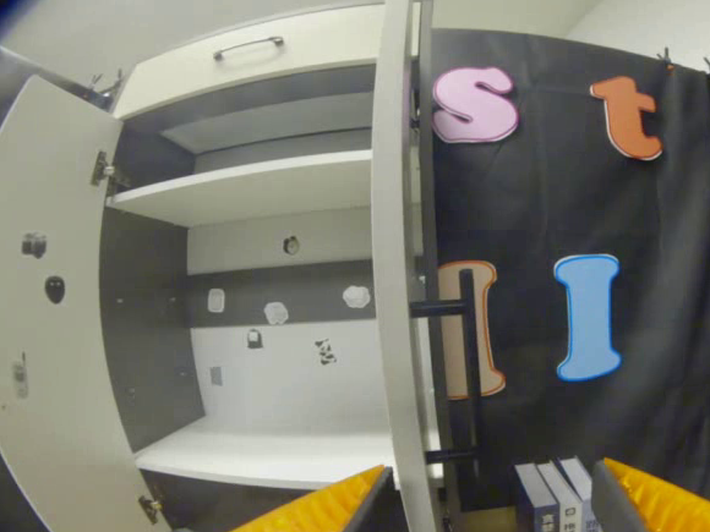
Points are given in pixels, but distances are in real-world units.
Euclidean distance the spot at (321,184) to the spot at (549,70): 69.4cm
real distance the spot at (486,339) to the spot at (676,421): 52.3cm
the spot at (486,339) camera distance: 75.8cm
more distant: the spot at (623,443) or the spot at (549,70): the spot at (549,70)
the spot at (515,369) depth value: 73.8cm
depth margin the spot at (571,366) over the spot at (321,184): 9.2cm
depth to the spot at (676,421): 59.6cm
